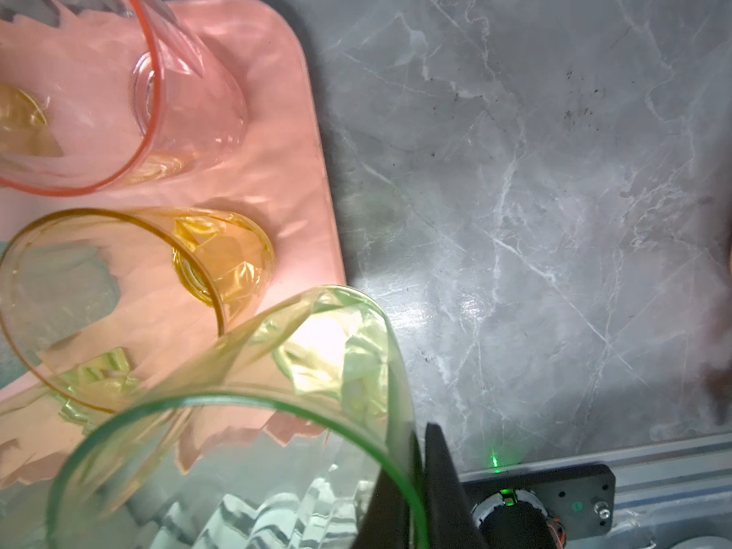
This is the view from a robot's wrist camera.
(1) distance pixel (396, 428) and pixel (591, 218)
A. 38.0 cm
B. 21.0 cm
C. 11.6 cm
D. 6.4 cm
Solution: B
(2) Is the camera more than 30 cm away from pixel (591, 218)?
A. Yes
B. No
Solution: B
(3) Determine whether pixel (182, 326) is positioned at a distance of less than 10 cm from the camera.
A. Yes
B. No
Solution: B
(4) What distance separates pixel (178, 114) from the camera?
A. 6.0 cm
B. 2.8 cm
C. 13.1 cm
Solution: C
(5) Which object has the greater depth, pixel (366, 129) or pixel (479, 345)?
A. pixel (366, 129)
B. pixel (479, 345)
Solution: B
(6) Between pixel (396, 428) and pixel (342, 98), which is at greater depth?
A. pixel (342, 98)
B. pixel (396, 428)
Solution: A
